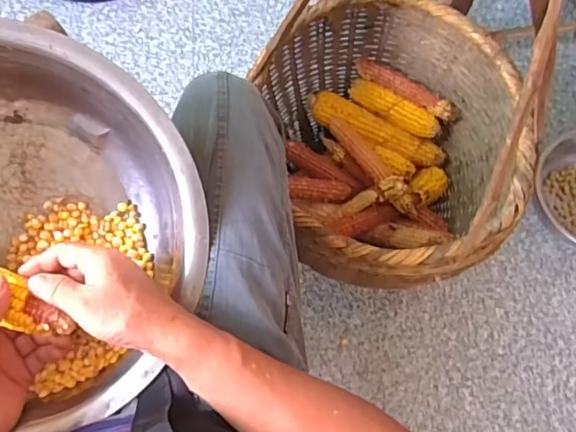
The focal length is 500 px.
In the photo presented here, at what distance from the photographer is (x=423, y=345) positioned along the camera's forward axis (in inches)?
33.54

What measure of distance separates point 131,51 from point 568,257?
925 mm

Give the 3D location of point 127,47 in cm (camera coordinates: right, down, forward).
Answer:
(-33.1, -34.8, 102.4)

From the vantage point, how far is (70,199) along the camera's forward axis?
50.5 centimetres

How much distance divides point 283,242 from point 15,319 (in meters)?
0.24

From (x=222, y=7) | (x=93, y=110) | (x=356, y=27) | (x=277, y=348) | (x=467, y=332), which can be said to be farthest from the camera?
(x=222, y=7)

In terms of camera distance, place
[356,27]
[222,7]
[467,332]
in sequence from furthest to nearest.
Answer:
[222,7] → [467,332] → [356,27]

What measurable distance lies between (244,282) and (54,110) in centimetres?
25.8

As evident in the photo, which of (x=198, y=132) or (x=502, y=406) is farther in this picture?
(x=502, y=406)

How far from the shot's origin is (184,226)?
0.45 metres

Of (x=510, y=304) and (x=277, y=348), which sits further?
(x=510, y=304)

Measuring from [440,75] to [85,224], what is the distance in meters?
0.59

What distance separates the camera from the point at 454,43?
0.75 meters

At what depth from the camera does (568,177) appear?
948 millimetres

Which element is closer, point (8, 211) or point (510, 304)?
point (8, 211)

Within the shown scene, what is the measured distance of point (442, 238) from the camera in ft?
2.45

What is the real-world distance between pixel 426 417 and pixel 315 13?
64.2 cm

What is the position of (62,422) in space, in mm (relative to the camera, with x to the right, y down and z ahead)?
(-194, 177, 424)

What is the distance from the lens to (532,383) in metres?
0.84

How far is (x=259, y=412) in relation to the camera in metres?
0.38

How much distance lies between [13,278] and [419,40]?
65.6 cm

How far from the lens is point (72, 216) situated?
19.71 inches

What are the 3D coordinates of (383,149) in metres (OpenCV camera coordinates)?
(0.157, -0.111, 0.831)
